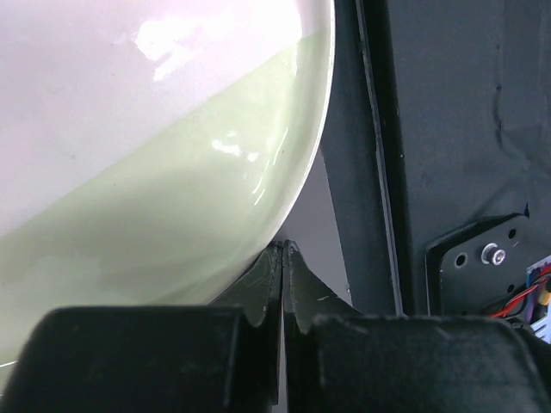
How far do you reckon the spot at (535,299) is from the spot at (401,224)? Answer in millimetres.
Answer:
145
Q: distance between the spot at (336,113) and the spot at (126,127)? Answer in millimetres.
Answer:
84
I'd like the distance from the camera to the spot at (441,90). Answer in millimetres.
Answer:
158
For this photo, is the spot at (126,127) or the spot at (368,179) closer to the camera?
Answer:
spot at (126,127)
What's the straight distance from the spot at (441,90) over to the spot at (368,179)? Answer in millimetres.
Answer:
54
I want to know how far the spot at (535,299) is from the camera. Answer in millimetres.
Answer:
238
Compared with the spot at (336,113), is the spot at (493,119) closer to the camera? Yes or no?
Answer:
No
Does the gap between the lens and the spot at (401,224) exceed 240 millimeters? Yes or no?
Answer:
No
